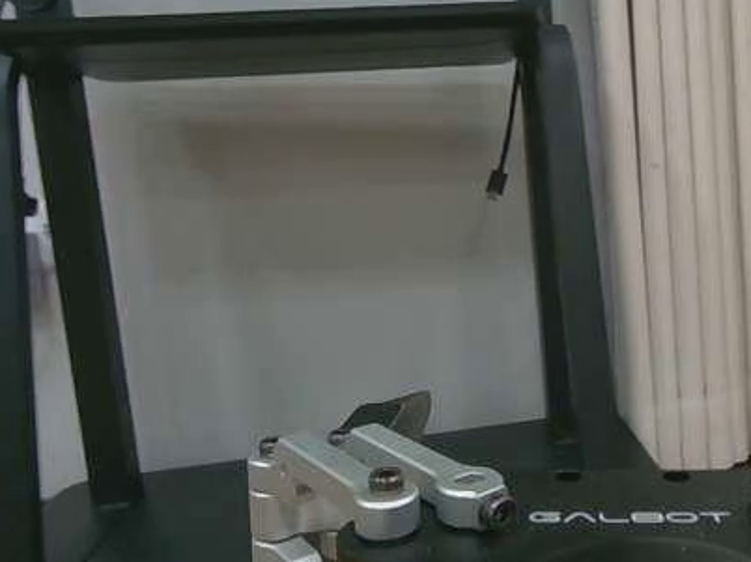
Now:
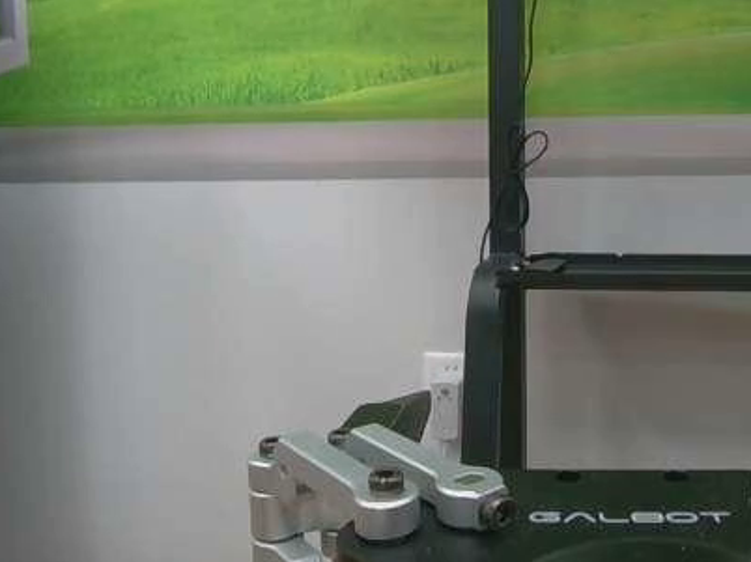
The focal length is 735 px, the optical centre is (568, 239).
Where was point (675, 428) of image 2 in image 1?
[310, 263]
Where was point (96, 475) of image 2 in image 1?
out of view
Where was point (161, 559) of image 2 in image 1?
out of view
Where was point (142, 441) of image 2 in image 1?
out of view
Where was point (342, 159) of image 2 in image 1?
out of view
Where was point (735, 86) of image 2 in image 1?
out of view
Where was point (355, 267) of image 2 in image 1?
out of view
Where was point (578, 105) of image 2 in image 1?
out of view
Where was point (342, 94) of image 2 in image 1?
out of view
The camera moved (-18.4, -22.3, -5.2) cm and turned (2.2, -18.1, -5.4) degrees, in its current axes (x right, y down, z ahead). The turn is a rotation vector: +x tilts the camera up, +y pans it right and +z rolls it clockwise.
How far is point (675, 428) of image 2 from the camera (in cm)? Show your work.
Match in image 1: (310, 263)
Lens distortion: small
With the camera's turn undone = (310, 263) rotated by (-2.2, 18.1, 5.4) degrees = (549, 277)
Disparity in y = 277 − 428 = -151 px
Pixels from centre = 277 − 239 = 38 px
Depth = (focal length × move down − pixels from centre × move ahead) / disparity = (735 × (-22.3) − 38 × (-5.2)) / (-151) = (-16390.5 − (-197.6)) / (-151) = -16192.9 / (-151) = 107.2 cm
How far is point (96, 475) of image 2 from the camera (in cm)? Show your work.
Match in image 1: out of view, so can't triangulate
Estimated depth ≈ 114.4 cm
